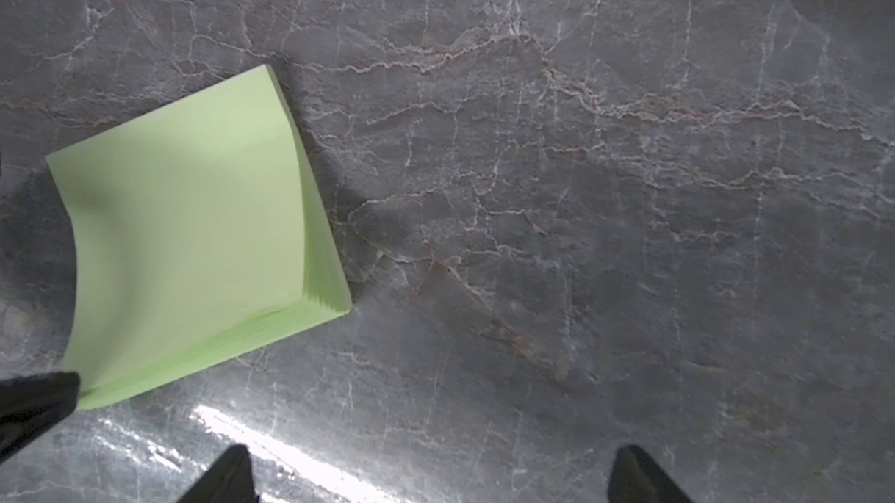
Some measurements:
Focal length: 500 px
Does the green page @ (207,252) have a width below 3 cm? Answer yes or no. no
Does the green page @ (207,252) have to shift right or left so it's in the horizontal middle of the photo? right
